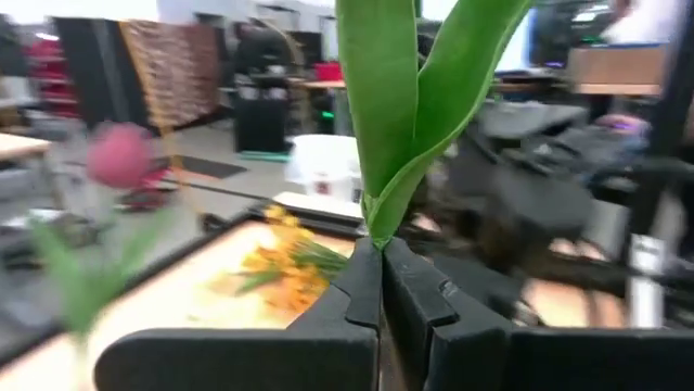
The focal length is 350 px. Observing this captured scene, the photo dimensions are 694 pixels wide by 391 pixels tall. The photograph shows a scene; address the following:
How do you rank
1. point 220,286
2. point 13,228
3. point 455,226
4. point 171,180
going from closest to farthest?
1. point 455,226
2. point 220,286
3. point 13,228
4. point 171,180

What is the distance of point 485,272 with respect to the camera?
0.725 feet

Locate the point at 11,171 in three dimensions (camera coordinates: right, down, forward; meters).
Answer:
(-3.068, -0.251, 3.154)

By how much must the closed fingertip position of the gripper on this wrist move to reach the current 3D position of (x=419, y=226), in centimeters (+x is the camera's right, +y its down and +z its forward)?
(12.2, 3.3, 56.2)

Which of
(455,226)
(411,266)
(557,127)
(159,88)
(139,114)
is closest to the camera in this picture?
(411,266)

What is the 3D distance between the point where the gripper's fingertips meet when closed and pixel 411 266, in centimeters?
2.6

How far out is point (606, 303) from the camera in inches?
20.72

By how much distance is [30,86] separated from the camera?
229.8 centimetres

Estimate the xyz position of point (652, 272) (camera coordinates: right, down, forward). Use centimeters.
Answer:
(41.9, 10.1, 48.1)

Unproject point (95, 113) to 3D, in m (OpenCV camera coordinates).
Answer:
(-3.025, -1.016, 4.144)

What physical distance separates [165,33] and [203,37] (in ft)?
1.770

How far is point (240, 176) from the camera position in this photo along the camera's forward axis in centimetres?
369.5

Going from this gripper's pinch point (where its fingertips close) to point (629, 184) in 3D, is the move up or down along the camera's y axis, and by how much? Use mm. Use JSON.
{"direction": "up", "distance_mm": 40}

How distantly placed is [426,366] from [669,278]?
692 mm

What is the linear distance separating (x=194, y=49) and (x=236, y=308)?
5.899 metres

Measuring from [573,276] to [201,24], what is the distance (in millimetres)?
6160

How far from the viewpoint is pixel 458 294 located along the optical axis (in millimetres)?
70

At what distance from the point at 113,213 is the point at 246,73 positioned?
2332mm

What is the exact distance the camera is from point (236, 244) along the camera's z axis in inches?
28.72

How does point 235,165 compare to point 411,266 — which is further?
point 235,165

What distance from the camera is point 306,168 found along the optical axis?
253.5 cm

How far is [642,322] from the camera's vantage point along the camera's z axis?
18.19 inches

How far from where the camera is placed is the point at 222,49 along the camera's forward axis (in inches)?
221.01

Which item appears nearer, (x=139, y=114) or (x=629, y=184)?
(x=629, y=184)

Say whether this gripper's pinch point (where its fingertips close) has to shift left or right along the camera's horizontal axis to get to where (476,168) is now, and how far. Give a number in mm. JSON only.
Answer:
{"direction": "right", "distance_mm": 111}

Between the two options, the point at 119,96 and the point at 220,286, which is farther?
the point at 119,96
